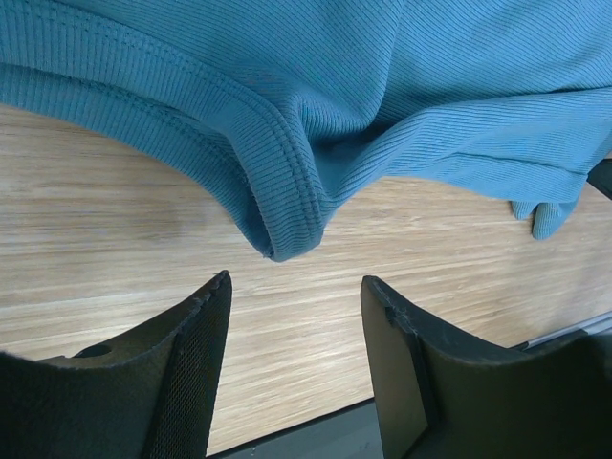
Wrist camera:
camera to point 556,286 distance pls ~42.1 centimeters
How far is point 247,60 from me, looking through this camera? ~13.2 centimeters
If I'm looking through this camera, how far away is point 425,150? ~17.3 centimeters
